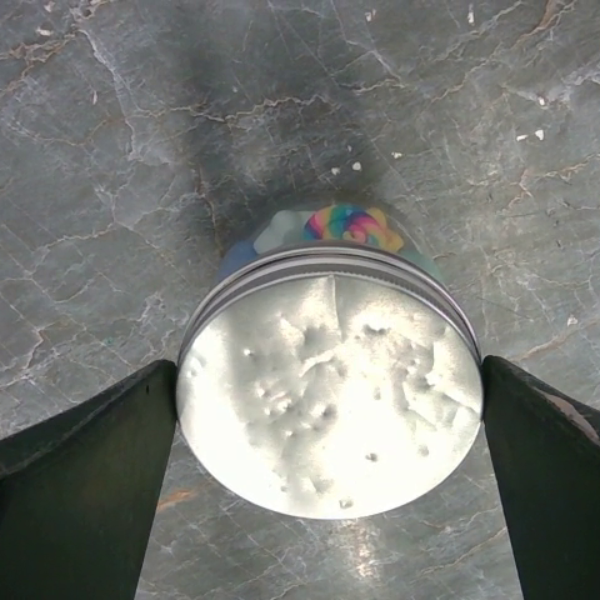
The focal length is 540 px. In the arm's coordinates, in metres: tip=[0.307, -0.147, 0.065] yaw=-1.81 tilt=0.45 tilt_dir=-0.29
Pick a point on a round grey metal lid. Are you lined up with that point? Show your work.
Round grey metal lid: at (328, 405)
Where the gripper would land: (327, 369)
Offset right in the picture ~ -0.001 m
Offset up in the picture ~ -0.001 m
Picture right, in the arm's axes = (cos(yaw), sin(yaw)) = (cos(-1.81), sin(-1.81)) = (-0.237, -0.972)
Picture up, in the arm's axes = (-sin(yaw), cos(yaw)) = (0.972, -0.237)
Move = offset right * picture right + offset up * picture up = -0.001 * (-0.237, -0.972) + (-0.001) * (0.972, -0.237) = (-0.001, 0.001) m
Goal = tip + move = (0.307, -0.147) + (-0.001, 0.001) = (0.306, -0.146) m
Distance to move = sqrt((-0.001)**2 + 0.001**2) = 0.001 m
Lined up (within 0.02 m)? 0.001 < 0.02, so yes
